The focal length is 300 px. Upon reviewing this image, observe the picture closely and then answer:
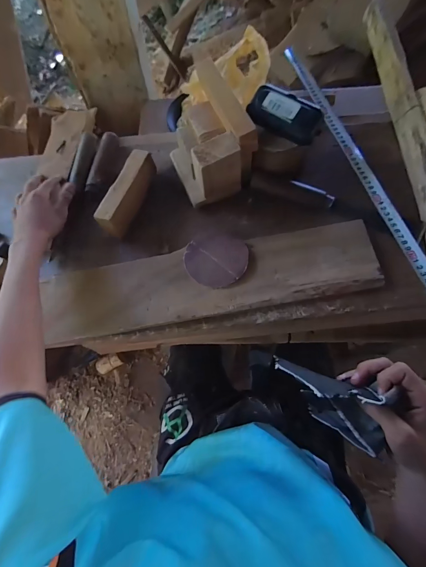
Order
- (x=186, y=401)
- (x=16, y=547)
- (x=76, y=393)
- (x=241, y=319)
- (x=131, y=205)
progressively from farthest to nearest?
(x=76, y=393) > (x=186, y=401) > (x=131, y=205) > (x=241, y=319) > (x=16, y=547)

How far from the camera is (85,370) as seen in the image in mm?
1165

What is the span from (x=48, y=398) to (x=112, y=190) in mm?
1067

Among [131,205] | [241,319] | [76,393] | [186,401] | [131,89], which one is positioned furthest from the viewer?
[76,393]

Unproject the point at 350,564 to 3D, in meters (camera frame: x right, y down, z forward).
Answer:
(0.095, 0.194, 0.205)

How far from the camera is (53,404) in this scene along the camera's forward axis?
1.17 m

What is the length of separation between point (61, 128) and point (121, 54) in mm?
237

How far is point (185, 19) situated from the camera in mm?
1852

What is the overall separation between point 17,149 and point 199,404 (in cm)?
62.9

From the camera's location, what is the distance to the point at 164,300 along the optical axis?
1.379 feet

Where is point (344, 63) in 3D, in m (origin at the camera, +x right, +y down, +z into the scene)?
(0.608, -1.014, 1.375)

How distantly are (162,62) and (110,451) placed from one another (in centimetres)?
235.3

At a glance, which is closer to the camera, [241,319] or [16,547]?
[16,547]

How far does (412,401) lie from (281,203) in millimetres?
320

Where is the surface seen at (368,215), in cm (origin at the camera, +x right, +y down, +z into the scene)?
(22.7, -9.9, 43.6)

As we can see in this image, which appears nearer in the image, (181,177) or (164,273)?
(164,273)

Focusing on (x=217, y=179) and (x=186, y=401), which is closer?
(x=217, y=179)

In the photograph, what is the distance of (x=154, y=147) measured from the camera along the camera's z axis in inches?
21.46

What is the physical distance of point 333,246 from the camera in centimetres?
43.0

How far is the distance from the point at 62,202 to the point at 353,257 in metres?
0.44

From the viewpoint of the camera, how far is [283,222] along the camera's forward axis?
1.553 ft

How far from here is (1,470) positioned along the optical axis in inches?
8.27

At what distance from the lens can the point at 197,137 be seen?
0.46m
